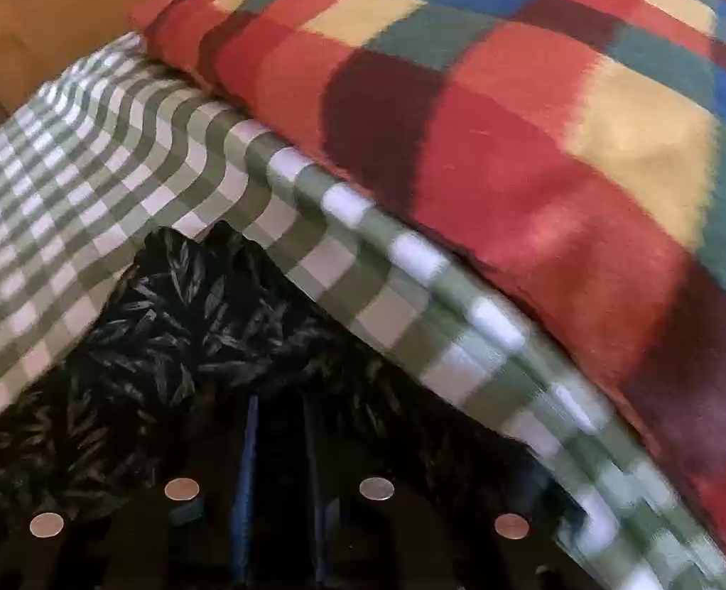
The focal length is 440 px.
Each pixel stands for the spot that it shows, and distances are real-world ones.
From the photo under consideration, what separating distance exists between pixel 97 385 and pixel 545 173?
14.3cm

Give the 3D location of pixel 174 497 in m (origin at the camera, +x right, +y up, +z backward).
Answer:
(-0.034, -0.038, -0.071)

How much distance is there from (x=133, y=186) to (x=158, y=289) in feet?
0.300

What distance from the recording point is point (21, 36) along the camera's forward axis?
0.273 m

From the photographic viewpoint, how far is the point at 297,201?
153 millimetres

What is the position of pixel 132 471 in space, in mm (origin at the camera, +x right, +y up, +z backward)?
(-62, -50, -102)

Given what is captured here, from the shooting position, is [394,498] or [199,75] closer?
[394,498]

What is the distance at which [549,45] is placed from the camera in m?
0.108

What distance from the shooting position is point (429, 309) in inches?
5.36

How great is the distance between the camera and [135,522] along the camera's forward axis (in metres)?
0.062

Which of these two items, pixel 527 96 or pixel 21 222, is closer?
pixel 527 96

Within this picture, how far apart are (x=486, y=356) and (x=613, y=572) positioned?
2.90 inches

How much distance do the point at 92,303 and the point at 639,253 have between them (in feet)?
0.605

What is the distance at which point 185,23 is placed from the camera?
197mm

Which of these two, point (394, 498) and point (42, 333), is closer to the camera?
point (394, 498)

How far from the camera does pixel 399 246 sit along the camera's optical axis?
125 millimetres

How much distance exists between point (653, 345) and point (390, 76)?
3.86 inches

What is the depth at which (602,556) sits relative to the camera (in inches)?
3.41

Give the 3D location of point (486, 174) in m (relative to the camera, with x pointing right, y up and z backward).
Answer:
(0.031, 0.029, -0.102)

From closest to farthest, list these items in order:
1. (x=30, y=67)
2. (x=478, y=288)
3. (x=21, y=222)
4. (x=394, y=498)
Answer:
(x=394, y=498) → (x=478, y=288) → (x=21, y=222) → (x=30, y=67)

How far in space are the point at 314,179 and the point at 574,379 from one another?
0.326ft

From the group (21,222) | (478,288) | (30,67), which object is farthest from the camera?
(30,67)

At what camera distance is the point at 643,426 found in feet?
0.279
